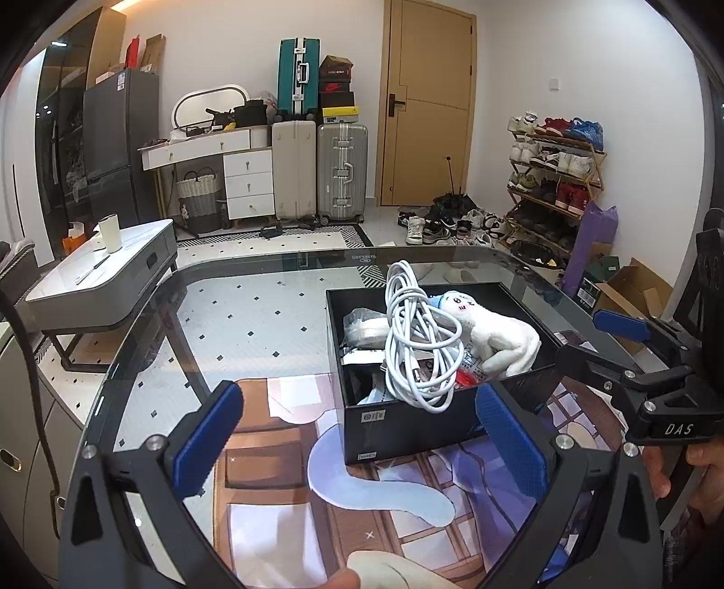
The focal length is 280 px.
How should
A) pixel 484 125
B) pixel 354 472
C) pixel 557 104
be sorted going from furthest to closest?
pixel 484 125
pixel 557 104
pixel 354 472

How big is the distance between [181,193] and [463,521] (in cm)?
226.2

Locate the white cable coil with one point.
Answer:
(418, 344)

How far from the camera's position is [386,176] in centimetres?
225.4

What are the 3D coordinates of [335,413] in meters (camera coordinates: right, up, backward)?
(-0.020, -0.090, -0.208)

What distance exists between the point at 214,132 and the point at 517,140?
202.5cm

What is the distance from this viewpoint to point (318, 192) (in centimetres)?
179.6

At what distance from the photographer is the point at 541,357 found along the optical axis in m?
0.195

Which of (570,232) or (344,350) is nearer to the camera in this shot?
(344,350)

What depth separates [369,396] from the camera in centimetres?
20.2

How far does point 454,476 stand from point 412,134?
2.493 metres

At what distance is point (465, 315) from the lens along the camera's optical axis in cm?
18.7

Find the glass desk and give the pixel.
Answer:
(254, 317)

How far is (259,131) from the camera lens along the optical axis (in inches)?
58.66

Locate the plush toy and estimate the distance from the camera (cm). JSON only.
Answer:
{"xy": [492, 335], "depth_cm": 17.0}

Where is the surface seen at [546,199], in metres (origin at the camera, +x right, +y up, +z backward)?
(1.122, 0.612, -1.318)

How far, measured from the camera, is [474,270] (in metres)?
0.546

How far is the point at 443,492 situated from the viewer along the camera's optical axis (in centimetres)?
15.2

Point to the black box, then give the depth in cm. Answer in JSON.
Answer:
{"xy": [407, 421], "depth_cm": 14.6}

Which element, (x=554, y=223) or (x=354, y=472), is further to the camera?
(x=554, y=223)

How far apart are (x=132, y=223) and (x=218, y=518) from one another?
2.226 meters
